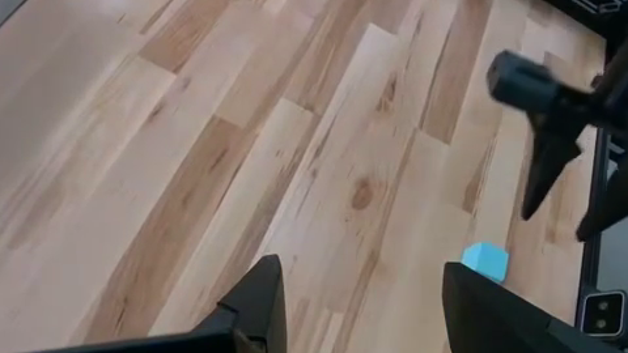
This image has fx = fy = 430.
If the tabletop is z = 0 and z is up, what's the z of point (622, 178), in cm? It's 17.8 centimeters up.
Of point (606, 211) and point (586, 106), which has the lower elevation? It's point (606, 211).
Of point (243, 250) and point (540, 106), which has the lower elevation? Point (243, 250) is lower.
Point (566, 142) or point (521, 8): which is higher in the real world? Point (566, 142) is higher.
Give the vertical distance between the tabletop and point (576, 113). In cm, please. Its height is 18.7 centimeters.
